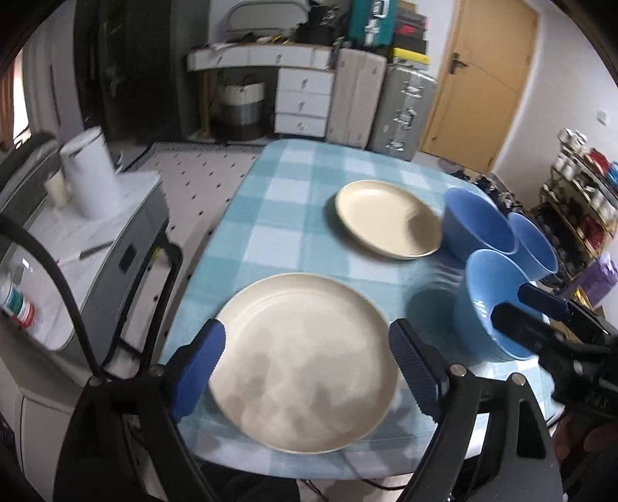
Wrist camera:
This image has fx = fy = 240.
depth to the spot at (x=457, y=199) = 37.6cm
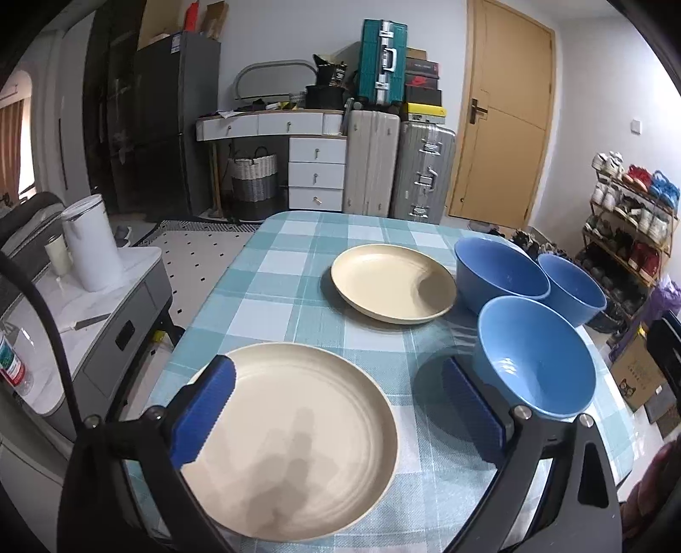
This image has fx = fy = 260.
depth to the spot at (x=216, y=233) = 150.4cm
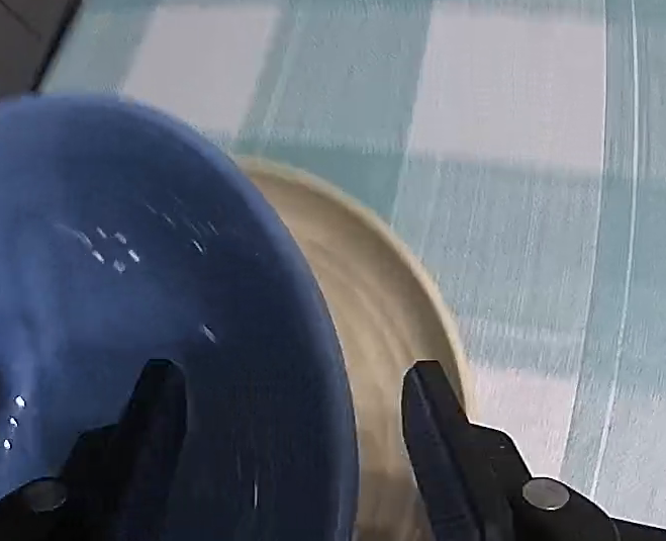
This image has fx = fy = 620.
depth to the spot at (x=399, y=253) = 18.6cm
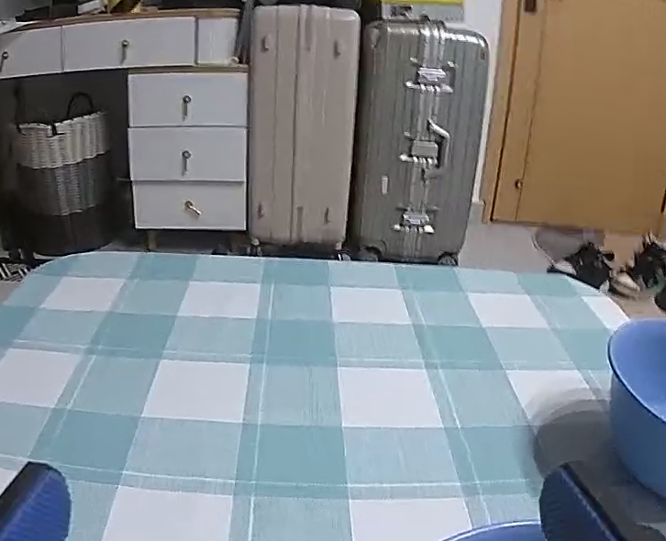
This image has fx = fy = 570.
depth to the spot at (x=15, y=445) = 34.5cm
